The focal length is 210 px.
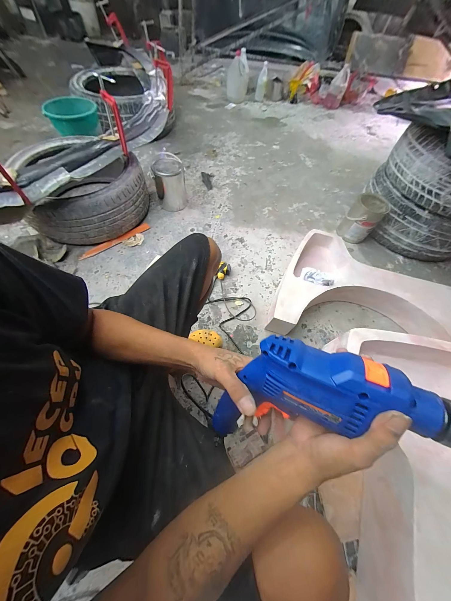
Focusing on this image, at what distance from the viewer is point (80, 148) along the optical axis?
855mm

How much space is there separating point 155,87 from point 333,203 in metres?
1.379

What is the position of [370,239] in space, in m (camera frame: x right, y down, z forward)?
(0.854, -0.357, 1.223)

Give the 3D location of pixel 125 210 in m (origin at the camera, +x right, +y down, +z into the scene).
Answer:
(-0.473, -0.428, 0.984)

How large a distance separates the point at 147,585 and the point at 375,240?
4.996 ft

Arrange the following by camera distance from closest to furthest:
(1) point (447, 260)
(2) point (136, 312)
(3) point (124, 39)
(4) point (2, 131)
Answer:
(2) point (136, 312)
(1) point (447, 260)
(4) point (2, 131)
(3) point (124, 39)

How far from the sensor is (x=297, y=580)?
23.6 centimetres

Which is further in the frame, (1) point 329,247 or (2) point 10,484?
(1) point 329,247

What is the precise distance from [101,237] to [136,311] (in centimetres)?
76.0

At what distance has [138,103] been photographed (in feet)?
4.188

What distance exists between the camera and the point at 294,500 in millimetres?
224

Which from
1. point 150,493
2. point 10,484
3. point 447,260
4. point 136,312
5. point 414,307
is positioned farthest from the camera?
point 447,260

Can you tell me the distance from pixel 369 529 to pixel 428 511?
0.127 m

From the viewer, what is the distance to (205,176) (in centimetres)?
140.6

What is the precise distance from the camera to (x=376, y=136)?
192.4 cm

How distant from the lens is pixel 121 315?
39.0cm

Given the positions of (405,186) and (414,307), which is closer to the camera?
(414,307)

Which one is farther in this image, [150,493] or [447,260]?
[447,260]

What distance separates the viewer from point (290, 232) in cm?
120.2

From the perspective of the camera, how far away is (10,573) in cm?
15.3

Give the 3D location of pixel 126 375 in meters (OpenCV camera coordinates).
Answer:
(-0.181, 0.136, 0.377)

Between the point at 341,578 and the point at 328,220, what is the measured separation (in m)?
1.440

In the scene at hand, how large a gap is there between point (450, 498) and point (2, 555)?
59.2 centimetres
